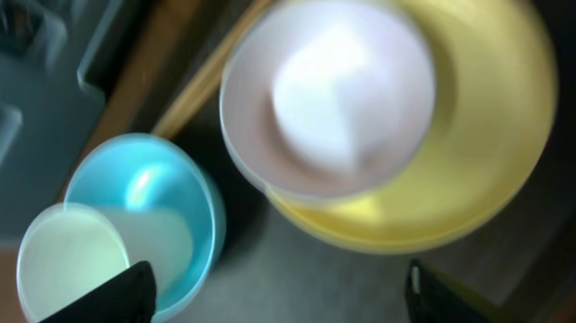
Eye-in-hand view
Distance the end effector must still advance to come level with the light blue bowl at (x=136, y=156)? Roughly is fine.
14 centimetres.
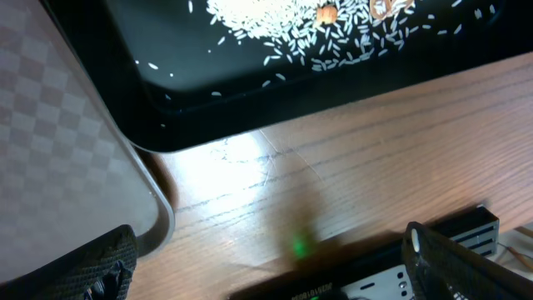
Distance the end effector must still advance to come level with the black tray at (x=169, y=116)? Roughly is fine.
11 centimetres.
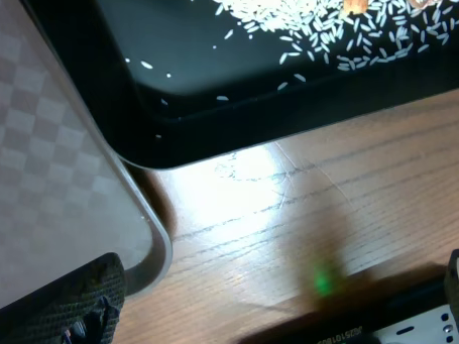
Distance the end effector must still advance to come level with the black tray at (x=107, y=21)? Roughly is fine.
10 centimetres.
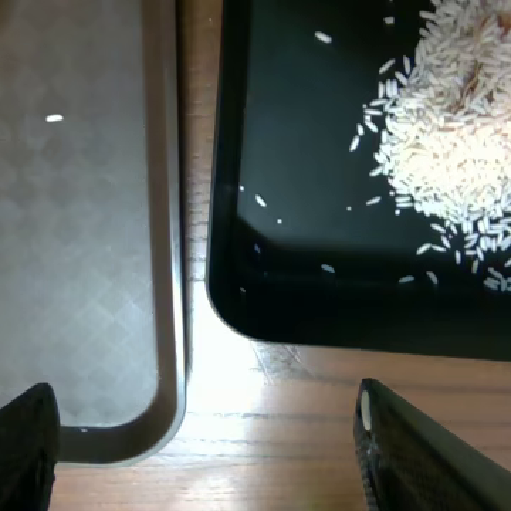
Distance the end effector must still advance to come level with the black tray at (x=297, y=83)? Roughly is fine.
12 centimetres.
